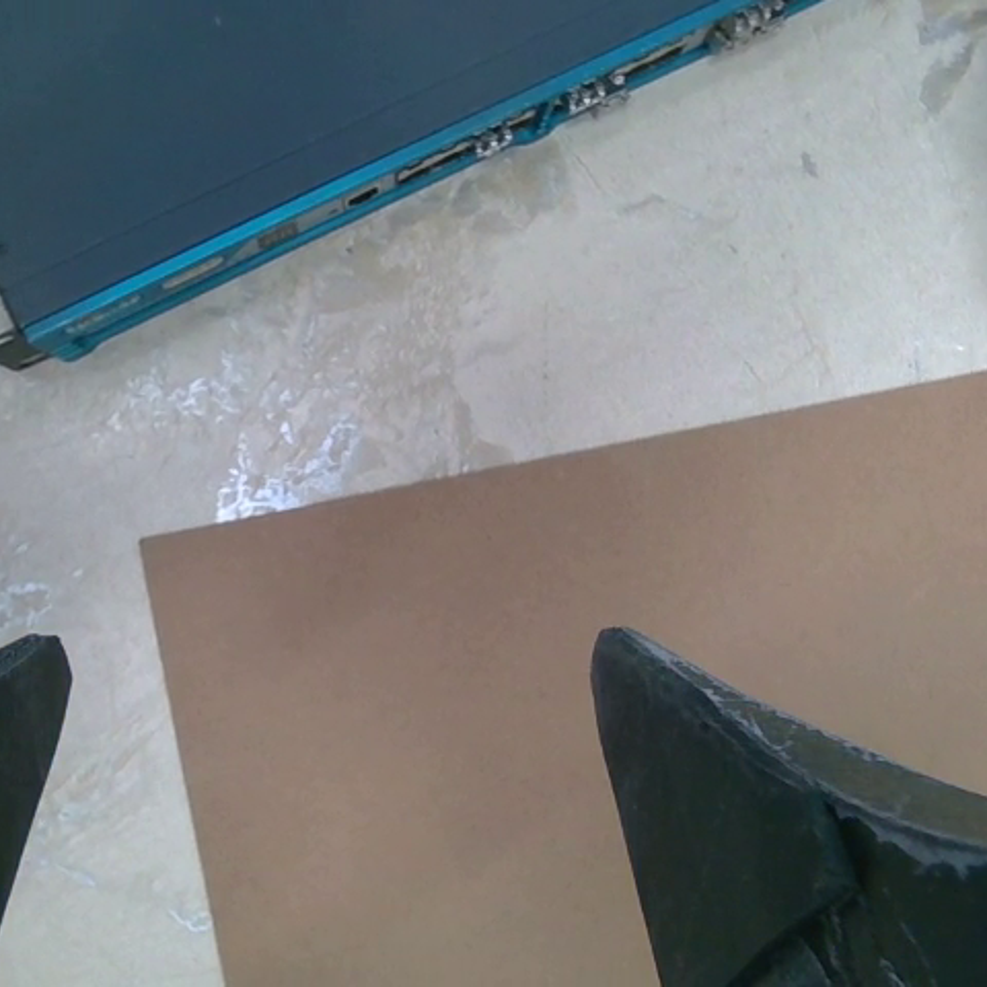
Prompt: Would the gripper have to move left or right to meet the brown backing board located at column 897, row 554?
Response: It's right for the brown backing board located at column 897, row 554.

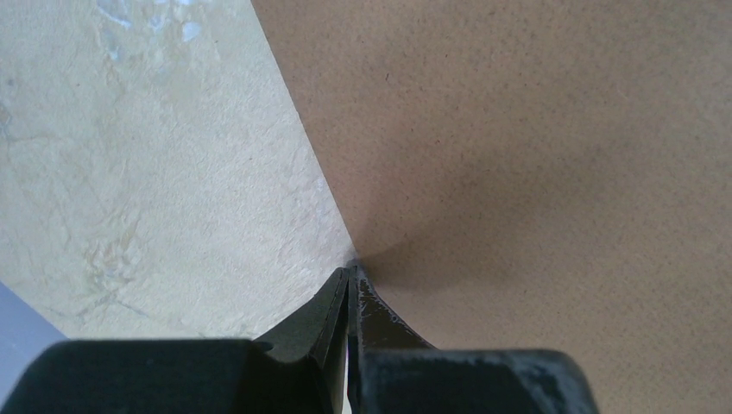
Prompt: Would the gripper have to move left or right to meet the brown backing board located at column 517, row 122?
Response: It's right for the brown backing board located at column 517, row 122.

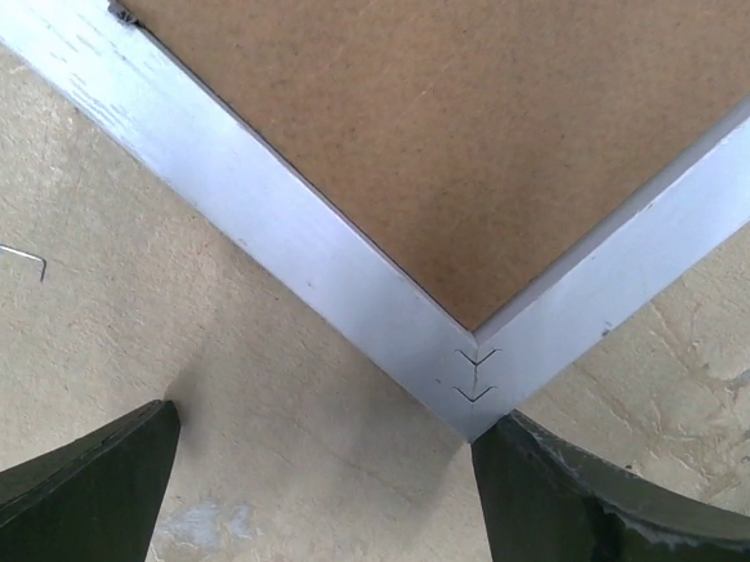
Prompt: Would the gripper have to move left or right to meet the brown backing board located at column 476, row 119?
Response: It's right for the brown backing board located at column 476, row 119.

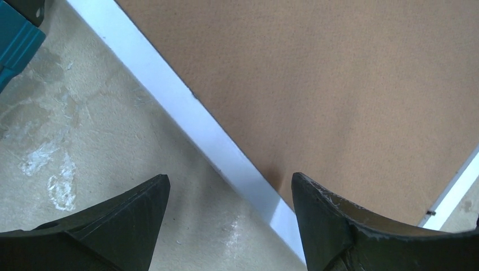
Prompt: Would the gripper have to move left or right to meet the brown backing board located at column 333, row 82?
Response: It's right for the brown backing board located at column 333, row 82.

